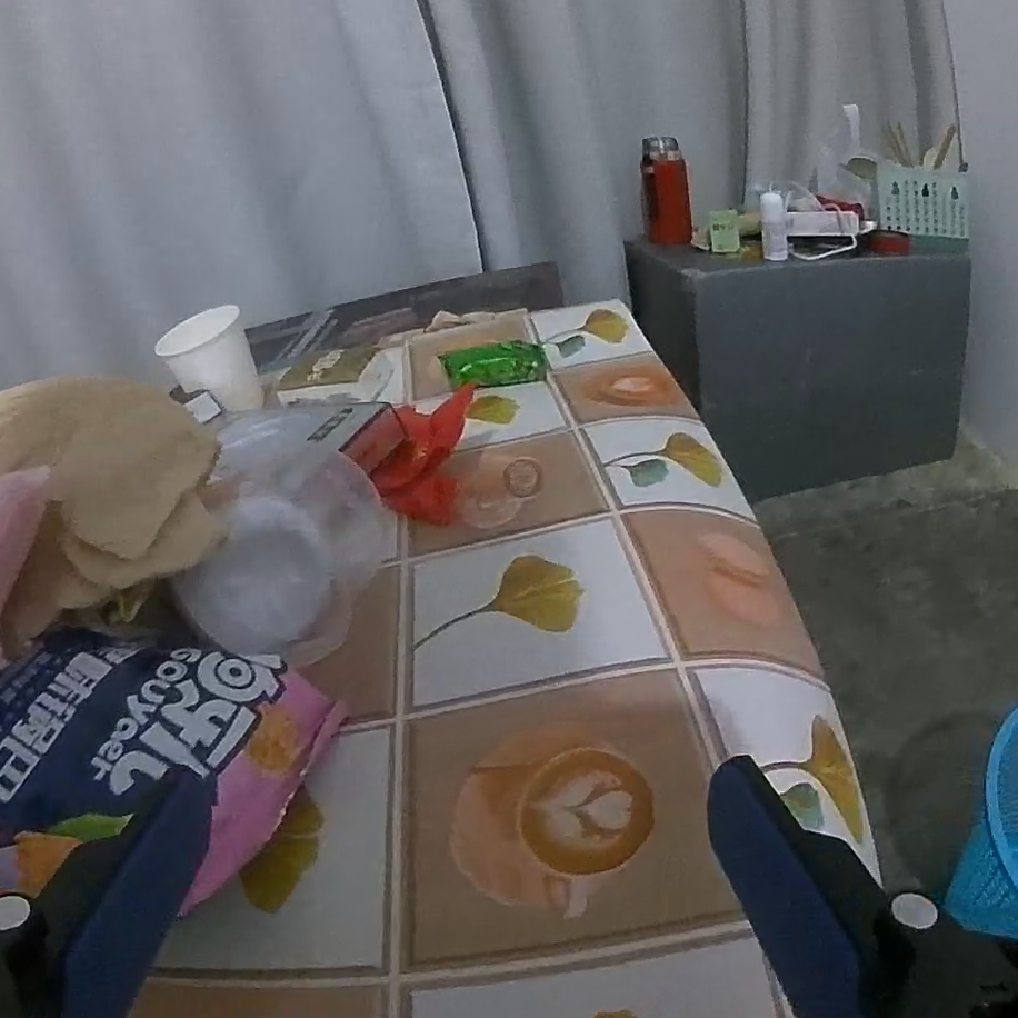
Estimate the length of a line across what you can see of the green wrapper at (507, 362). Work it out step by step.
Physical size: about 6.9 cm
Edges: (447, 374), (544, 356)
Apparent size = sqrt((544 - 447)^2 + (374 - 356)^2) = 99 px
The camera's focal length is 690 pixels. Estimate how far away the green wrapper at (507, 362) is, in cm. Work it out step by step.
Depth = focal length * physical size / apparent size = 690 * 6.9 / 99 = 48.1 cm
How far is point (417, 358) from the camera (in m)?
0.531
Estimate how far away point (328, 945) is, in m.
0.177
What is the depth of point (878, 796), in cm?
62.6
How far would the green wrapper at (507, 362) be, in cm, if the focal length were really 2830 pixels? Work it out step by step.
Depth = focal length * physical size / apparent size = 2830 * 6.9 / 99 = 197.2 cm
